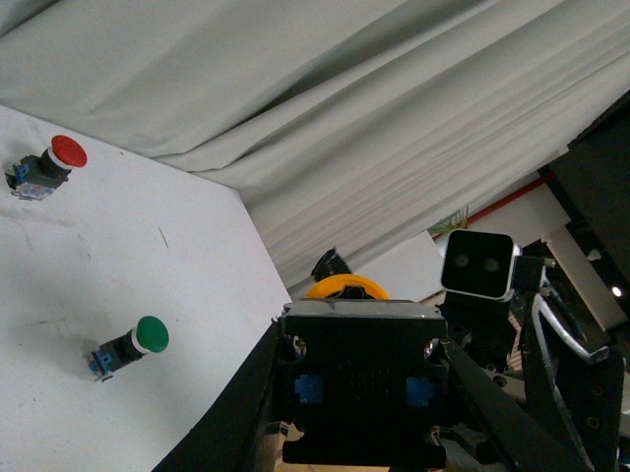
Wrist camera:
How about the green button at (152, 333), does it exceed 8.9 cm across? no
